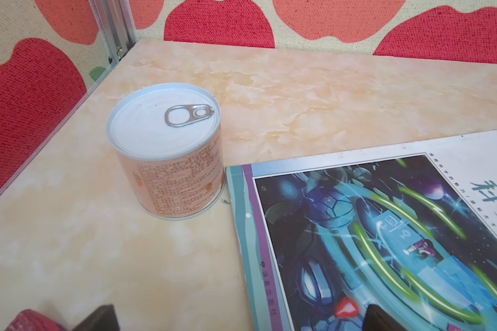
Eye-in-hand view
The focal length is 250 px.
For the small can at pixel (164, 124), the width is 6.6 cm.
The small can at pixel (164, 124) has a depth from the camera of 16.4 cm.
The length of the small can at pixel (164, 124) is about 9.3 cm.
